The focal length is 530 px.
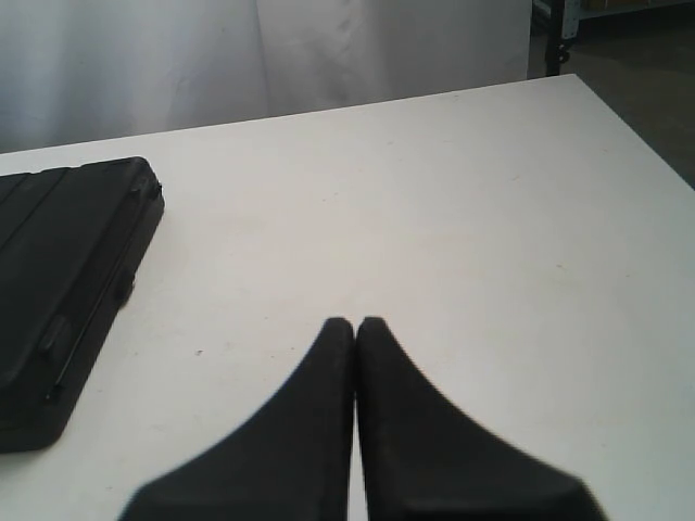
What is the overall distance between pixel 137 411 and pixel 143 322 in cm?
8.1

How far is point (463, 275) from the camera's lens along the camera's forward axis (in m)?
0.39

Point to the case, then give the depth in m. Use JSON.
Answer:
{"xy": [65, 261], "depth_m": 0.364}

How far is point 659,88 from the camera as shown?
2.00 m

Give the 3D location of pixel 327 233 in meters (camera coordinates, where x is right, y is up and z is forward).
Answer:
(-0.016, 0.004, 0.455)

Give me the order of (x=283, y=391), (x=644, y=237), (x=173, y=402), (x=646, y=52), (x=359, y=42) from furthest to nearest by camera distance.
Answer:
1. (x=646, y=52)
2. (x=359, y=42)
3. (x=644, y=237)
4. (x=173, y=402)
5. (x=283, y=391)

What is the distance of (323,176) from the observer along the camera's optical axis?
1.750ft

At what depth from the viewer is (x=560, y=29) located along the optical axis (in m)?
0.90

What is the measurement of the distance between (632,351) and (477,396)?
0.10 meters

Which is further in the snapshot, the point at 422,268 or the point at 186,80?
the point at 186,80

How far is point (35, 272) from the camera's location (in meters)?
0.36

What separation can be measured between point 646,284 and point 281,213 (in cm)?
29.5

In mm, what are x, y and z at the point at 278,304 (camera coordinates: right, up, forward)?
(-50, -49, 392)

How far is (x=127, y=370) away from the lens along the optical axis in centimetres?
35.9

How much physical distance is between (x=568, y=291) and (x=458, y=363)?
98 mm

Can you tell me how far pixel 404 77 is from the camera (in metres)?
0.81

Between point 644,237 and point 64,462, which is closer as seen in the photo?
point 64,462

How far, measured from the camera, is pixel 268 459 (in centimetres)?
6.3
